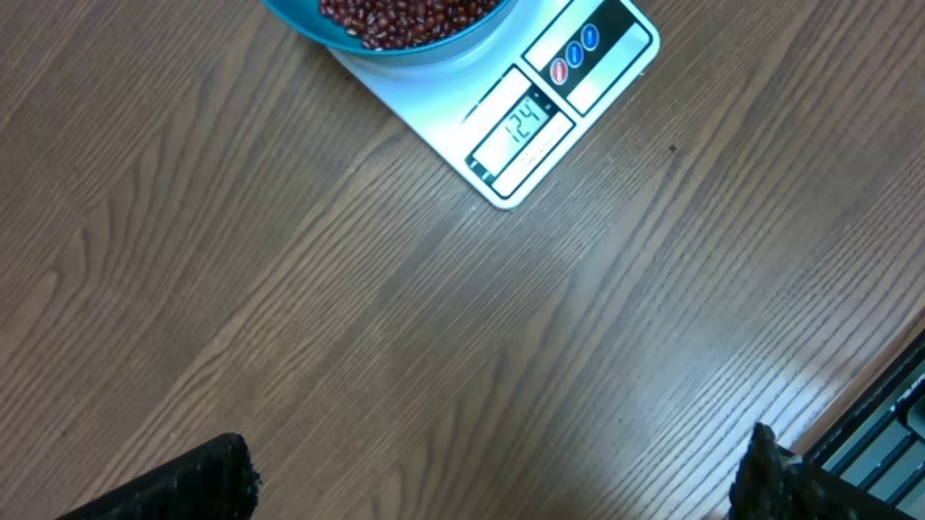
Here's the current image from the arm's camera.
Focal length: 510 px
Judging by the wrist camera, the tool tip reaches alignment with the scale at (x=503, y=102) by moving up.
Ignoring sideways offset, the scale at (x=503, y=102) is ahead of the fingertips along the tool axis by 274 millimetres.
